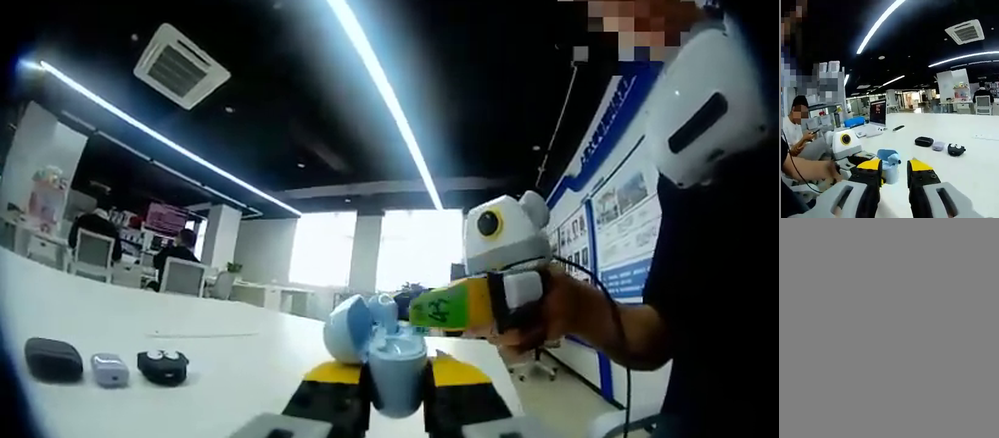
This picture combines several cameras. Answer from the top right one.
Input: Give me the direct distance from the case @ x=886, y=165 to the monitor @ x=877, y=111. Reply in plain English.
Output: ~2.6 ft
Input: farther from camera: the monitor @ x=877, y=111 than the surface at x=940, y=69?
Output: No
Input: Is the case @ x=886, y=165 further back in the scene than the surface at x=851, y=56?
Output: No
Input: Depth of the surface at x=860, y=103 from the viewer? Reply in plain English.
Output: It's roughly 18.6 ft from the lens.
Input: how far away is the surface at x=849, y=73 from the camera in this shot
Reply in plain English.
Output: The camera is 12.6 ft from the surface at x=849, y=73.
